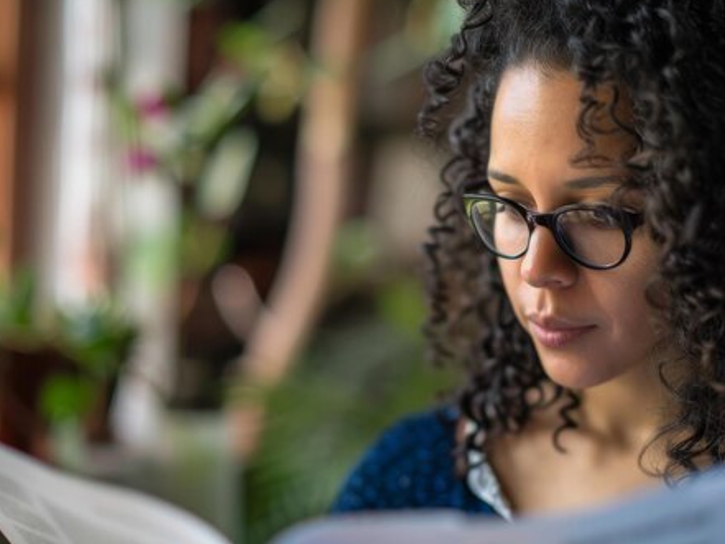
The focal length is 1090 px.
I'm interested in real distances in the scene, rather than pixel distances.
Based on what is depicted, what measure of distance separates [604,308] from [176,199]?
1877mm

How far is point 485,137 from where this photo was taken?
3.76 feet

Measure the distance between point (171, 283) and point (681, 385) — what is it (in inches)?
73.7

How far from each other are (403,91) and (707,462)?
331cm

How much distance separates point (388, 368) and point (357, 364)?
8 cm

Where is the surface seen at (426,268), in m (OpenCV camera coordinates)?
(0.08, 0.00, 1.29)

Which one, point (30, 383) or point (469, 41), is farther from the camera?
point (30, 383)

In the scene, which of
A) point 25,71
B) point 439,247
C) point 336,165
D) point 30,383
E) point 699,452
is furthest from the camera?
point 336,165

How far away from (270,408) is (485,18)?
1.57 meters

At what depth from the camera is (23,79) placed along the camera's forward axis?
6.82 feet

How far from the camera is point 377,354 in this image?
8.82 ft

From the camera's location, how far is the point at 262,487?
2.47 m

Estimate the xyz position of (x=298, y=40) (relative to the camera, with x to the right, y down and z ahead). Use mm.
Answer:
(-226, -818, 3872)

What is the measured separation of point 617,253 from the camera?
2.97ft

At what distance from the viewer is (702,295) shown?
2.88 feet

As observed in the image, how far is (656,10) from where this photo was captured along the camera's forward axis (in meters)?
0.90

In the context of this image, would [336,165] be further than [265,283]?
No

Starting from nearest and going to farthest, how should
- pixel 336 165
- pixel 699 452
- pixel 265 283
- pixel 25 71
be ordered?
pixel 699 452 → pixel 25 71 → pixel 336 165 → pixel 265 283

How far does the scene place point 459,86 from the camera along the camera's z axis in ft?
3.84

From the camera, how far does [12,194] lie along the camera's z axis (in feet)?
6.76

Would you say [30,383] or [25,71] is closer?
[30,383]

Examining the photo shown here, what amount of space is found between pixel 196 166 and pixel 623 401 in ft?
5.55

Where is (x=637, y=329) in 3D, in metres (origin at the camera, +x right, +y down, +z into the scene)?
(0.24, 0.05, 0.93)
